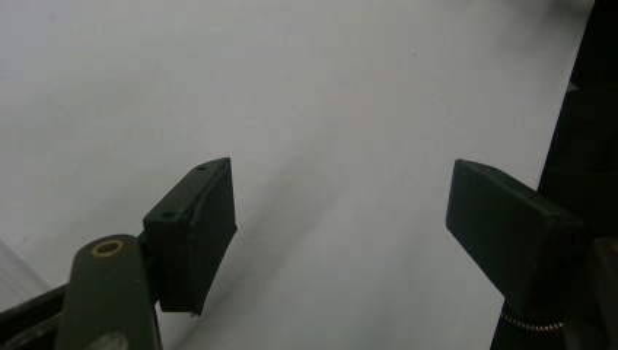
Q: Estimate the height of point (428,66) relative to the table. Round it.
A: It's 0 centimeters up.
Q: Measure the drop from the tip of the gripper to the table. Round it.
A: The tips are 5 centimeters up.
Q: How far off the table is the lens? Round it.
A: It's 14 centimeters up.
